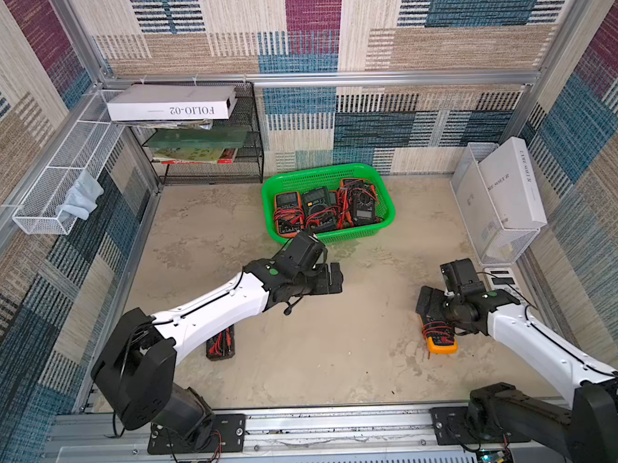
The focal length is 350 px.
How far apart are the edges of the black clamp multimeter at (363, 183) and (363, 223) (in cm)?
11.5
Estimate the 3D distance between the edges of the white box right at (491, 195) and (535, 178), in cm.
11.3
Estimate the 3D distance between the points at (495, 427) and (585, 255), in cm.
48.2
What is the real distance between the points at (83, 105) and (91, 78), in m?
0.10
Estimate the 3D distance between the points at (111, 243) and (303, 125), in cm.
66.9
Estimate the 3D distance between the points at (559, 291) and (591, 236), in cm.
19.5
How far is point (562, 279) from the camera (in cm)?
92.7
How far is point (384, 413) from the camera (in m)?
0.79
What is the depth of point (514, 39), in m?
0.90
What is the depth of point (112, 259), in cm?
100.8
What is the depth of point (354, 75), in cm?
98.6
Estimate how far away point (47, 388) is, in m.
0.76
